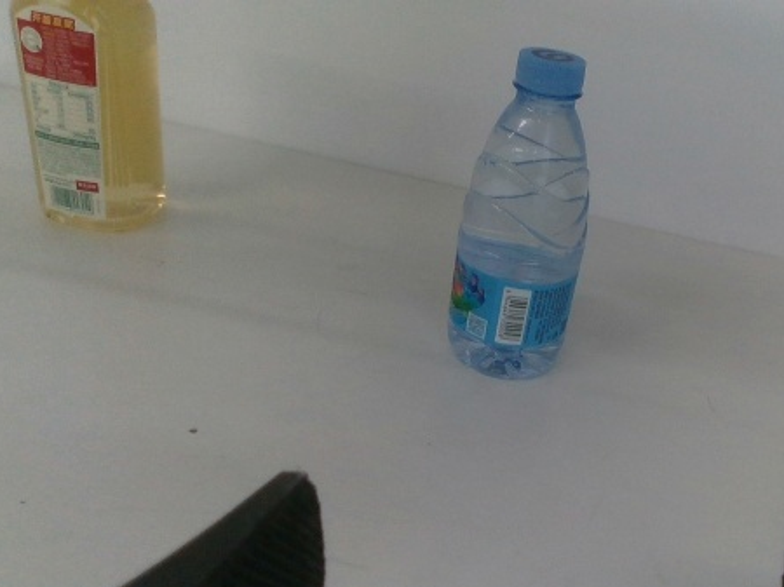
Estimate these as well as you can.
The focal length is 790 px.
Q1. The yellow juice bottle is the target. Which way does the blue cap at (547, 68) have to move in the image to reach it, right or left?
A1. left

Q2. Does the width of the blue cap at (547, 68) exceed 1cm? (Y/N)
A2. Y

